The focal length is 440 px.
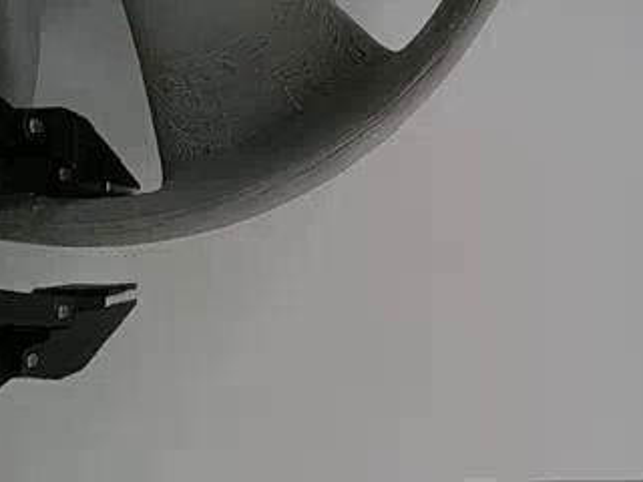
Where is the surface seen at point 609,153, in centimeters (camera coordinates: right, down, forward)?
(16.2, -4.9, 24.6)

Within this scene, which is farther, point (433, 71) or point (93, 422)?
point (93, 422)

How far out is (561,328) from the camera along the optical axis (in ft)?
0.836

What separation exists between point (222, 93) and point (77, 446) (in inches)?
8.70

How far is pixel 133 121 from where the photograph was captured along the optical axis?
223 mm

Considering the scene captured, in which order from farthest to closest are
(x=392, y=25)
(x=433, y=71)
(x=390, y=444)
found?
(x=390, y=444)
(x=392, y=25)
(x=433, y=71)

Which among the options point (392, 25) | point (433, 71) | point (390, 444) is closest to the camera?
point (433, 71)

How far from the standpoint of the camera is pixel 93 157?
12.2 cm

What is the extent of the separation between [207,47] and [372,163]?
4.70 inches

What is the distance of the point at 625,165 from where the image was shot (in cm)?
24.7

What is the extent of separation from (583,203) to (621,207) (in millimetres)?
23

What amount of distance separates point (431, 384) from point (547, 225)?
112 millimetres

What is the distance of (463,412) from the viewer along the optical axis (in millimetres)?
254

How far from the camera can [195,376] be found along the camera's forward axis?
242mm

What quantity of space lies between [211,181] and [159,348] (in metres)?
0.147

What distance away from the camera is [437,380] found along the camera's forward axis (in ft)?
0.824

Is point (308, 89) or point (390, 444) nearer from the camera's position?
point (308, 89)

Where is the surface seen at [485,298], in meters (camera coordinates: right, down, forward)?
(0.093, 0.033, 0.249)

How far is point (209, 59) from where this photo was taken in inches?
5.46

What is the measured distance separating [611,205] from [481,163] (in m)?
0.082

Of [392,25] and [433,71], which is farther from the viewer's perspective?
[392,25]

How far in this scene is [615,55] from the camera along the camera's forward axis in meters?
0.240

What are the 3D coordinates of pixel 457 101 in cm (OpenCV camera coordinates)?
(7.3, -7.6, 23.7)
